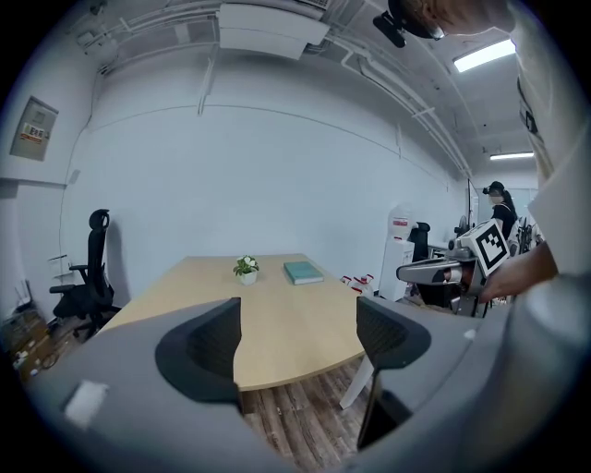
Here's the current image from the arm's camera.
**Question:** Range to the point at (283, 113)? Use centimetres. Digits only.
**Answer:** 107.3

**Question:** Range to the point at (190, 263)? Use centimetres. Digits only.
**Answer:** 80.6

**Question:** Range to the point at (217, 283)? Use centimetres. Digits only.
**Answer:** 60.9

**Question:** Range to the point at (271, 236)? Use centimetres. Digits only.
**Answer:** 119.9

**Question:** Range to the point at (322, 141)? Use centimetres. Digits only.
**Answer:** 123.9

**Question:** Range to the point at (240, 284)? Use centimetres. Digits only.
**Answer:** 63.1

**Question:** I'd like to know the distance between the point at (240, 284) and the point at (322, 141). Use centimetres. Digits only.
**Answer:** 142.4

